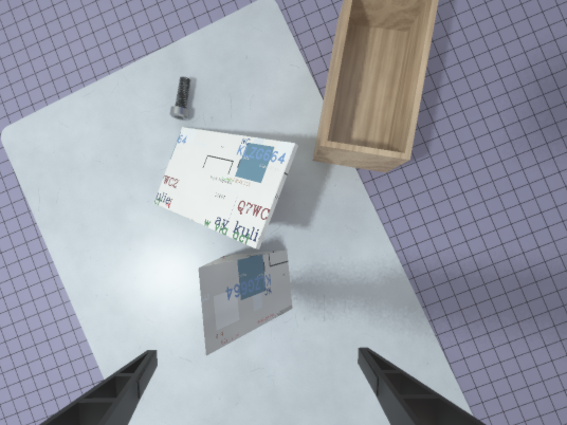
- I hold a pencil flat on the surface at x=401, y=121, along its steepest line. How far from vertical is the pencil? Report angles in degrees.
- roughly 0 deg
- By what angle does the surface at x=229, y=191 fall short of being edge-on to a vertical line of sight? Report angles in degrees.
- roughly 54 deg
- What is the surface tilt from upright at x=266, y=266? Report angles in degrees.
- roughly 29 deg
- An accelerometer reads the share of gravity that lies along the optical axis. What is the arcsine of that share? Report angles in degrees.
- roughly 87 deg
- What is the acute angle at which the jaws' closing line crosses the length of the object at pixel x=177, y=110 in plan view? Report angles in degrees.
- roughly 79 deg
